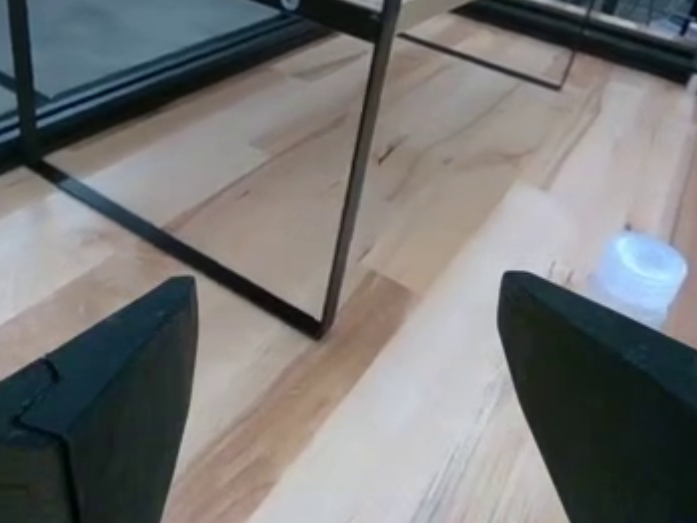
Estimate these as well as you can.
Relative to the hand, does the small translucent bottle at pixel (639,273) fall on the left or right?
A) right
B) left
A
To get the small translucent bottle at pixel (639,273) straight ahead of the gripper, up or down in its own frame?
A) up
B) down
B
